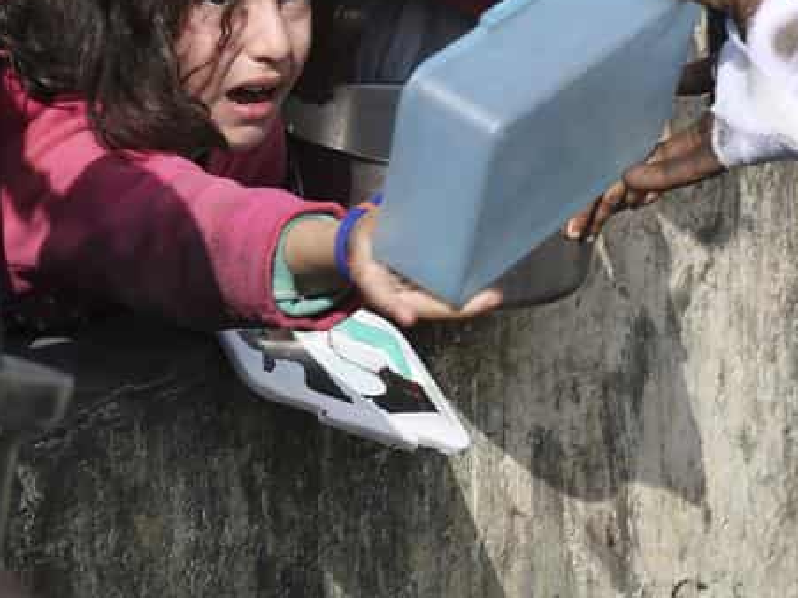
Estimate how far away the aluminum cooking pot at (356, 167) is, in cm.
280.5
